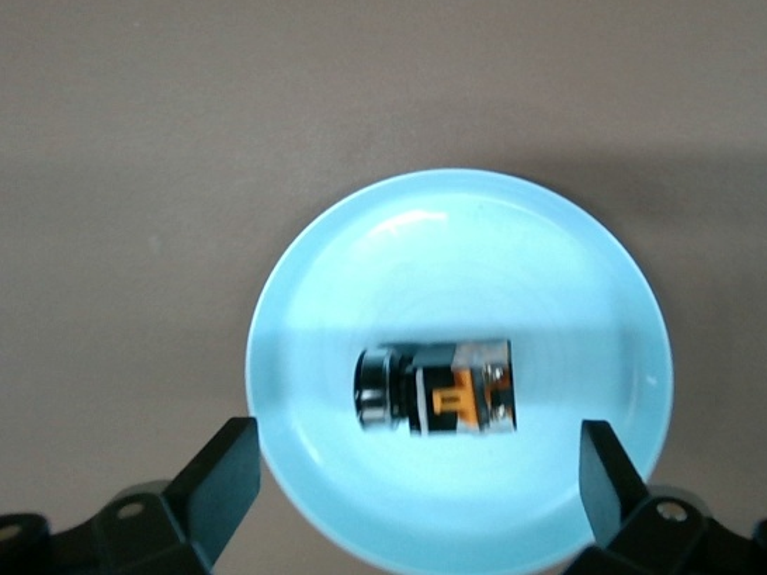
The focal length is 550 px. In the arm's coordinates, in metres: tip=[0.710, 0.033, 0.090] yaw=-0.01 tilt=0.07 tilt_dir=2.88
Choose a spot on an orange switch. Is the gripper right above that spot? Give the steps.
Orange switch: at (440, 395)
Spot straight below the gripper: (437, 389)
Gap right in the image ≈ 0.001 m
Gap up in the image ≈ -0.003 m
Image right, in the arm's axes = (cos(yaw), sin(yaw)) = (cos(-0.01), sin(-0.01)) = (1.000, -0.010)
Image up, in the arm's axes = (-sin(yaw), cos(yaw)) = (0.010, 1.000)
Move = gap right × image right + gap up × image up = 0.001 × (1.000, -0.010) + (-0.003) × (0.010, 1.000) = (0.001, -0.003) m
Goal = tip + move = (0.710, 0.033) + (0.001, -0.003) = (0.711, 0.030) m
Distance to move = √(0.001² + (-0.003)²) = 0.003 m
Lined up (within 0.02 m)? 0.003 < 0.02, so yes
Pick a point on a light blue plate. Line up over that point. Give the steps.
Light blue plate: at (464, 238)
Spot straight below the gripper: (437, 389)
Gap right in the image ≈ 0.010 m
Gap up in the image ≈ 0.058 m
Image right, in the arm's axes = (cos(yaw), sin(yaw)) = (cos(-0.01), sin(-0.01)) = (1.000, -0.010)
Image up, in the arm's axes = (-sin(yaw), cos(yaw)) = (0.010, 1.000)
Move = gap right × image right + gap up × image up = 0.010 × (1.000, -0.010) + 0.058 × (0.010, 1.000) = (0.011, 0.058) m
Goal = tip + move = (0.710, 0.033) + (0.011, 0.058) = (0.721, 0.091) m
Distance to move = √(0.011² + 0.058²) = 0.059 m
Lined up before moving (within 0.02 m)? 0.059 ≥ 0.02, so no
